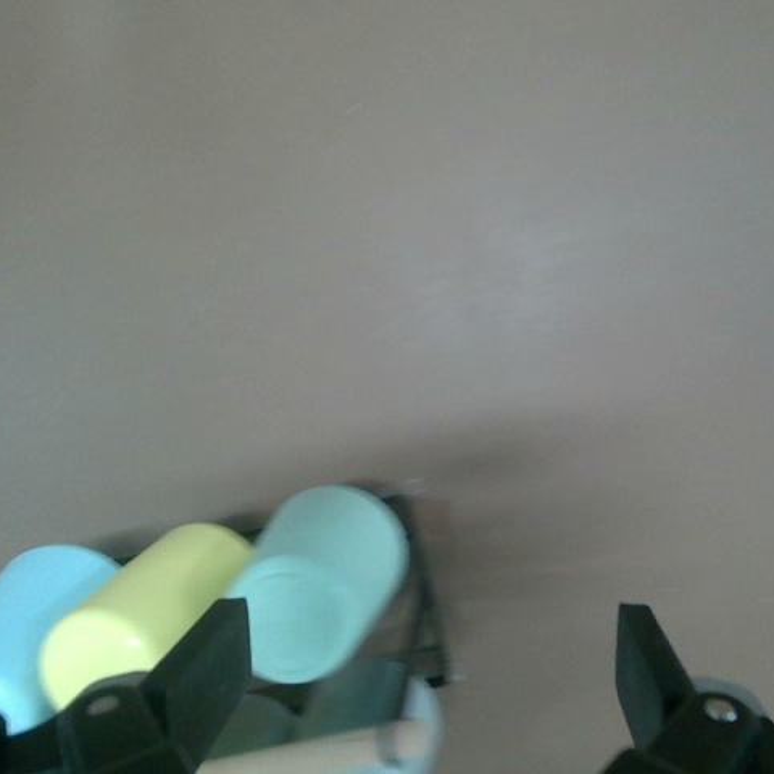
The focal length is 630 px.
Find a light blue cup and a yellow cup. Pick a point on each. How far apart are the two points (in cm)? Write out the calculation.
Light blue cup: at (326, 568), depth ≈ 27.4 cm
Yellow cup: at (123, 629), depth ≈ 26.4 cm
Gap across the image ≈ 8.8 cm
Depth gap = 27.4 - 26.4 = 1.0 cm
Straight-line distance = sqrt(gap across the image^2 + depth gap^2) = sqrt(8.8^2 + 1.0^2) = 8.9 cm
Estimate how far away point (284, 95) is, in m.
0.404
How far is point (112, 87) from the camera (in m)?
0.402
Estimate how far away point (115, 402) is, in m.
0.415
